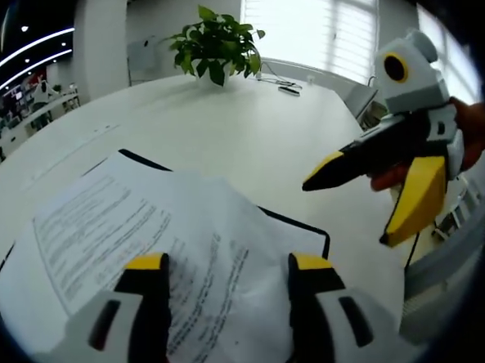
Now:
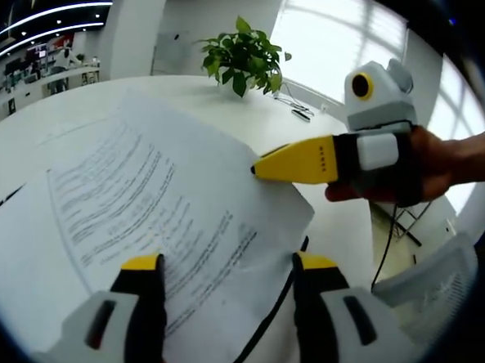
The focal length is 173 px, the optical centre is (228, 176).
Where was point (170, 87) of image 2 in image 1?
[147, 94]
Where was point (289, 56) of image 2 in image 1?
[263, 32]
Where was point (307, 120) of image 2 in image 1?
[297, 94]
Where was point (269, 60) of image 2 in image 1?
[242, 41]
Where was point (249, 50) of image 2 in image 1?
[218, 36]
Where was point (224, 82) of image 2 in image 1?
[200, 75]
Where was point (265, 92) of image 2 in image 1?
[246, 75]
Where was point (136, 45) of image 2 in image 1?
[107, 62]
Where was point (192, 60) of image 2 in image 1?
[165, 61]
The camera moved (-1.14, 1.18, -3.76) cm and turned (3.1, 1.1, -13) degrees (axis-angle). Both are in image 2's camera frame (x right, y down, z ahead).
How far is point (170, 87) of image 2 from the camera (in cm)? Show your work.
In image 1: (147, 94)
Lens distortion: too large to triangulate
Depth ≈ 64.4 cm
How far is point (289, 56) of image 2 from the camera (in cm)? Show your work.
In image 1: (263, 32)
Lens distortion: too large to triangulate
Depth ≈ 60.5 cm
